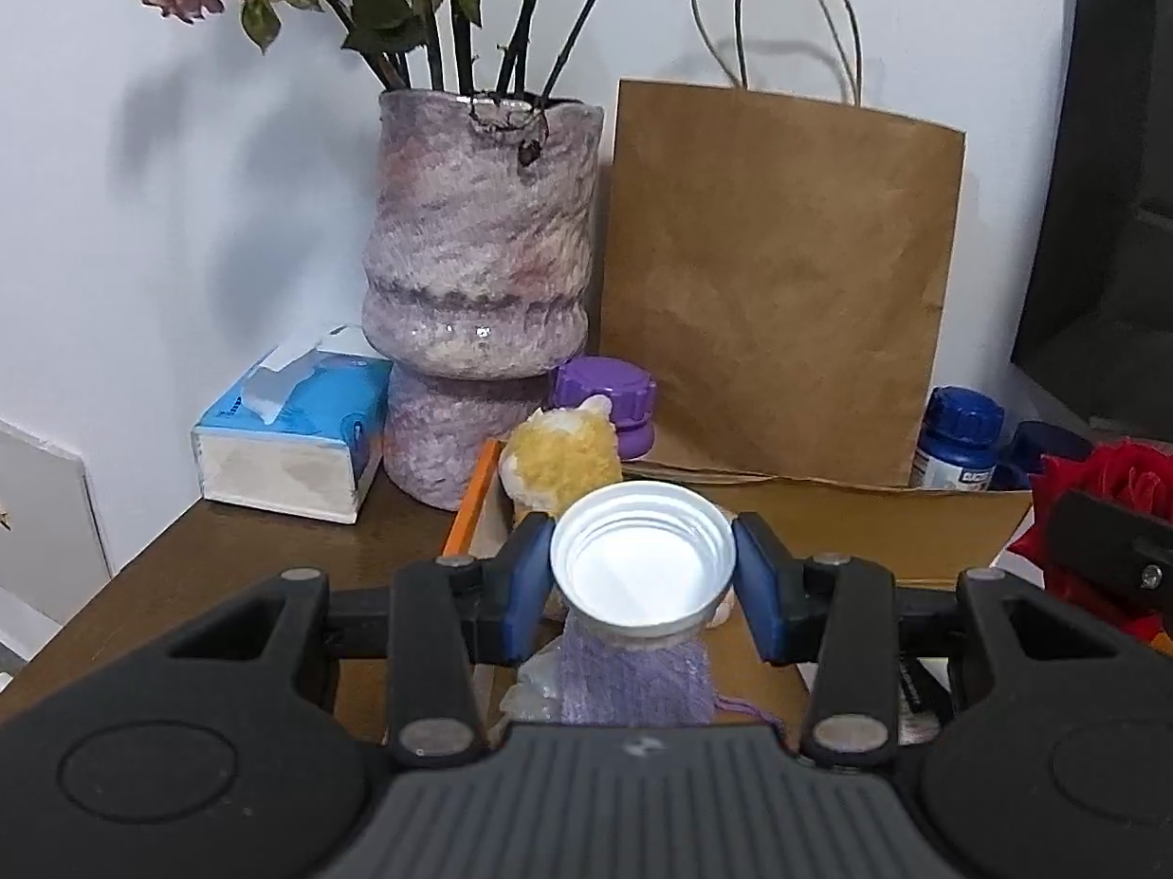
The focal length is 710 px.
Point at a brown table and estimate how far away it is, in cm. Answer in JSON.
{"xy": [176, 576], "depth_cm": 29.7}
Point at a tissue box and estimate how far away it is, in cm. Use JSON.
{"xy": [289, 433], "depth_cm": 35.0}
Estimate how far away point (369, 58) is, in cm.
32.6
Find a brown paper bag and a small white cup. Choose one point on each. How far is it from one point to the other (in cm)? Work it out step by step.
Brown paper bag: at (783, 283), depth ~ 38.0 cm
Small white cup: at (638, 581), depth ~ 13.1 cm
Gap in the image plane ~ 11.3 cm
Depth gap = 38.0 - 13.1 = 24.9 cm
Distance = sqrt(gap in the image plane**2 + depth gap**2) = sqrt(11.3**2 + 24.9**2) = 27.3 cm
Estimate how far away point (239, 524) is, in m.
0.348
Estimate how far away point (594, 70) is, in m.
0.422
